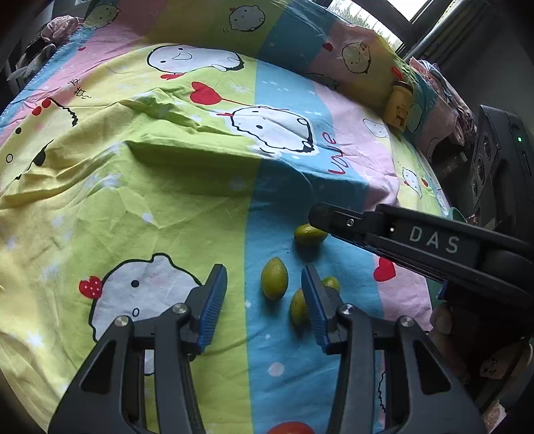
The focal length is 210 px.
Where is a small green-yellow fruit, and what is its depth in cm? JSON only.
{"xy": [275, 271], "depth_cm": 13.0}
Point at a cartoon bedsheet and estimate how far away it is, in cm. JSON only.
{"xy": [154, 159], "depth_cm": 12.1}
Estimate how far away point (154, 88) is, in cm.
15.5
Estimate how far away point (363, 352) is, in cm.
5.3
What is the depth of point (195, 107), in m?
0.179
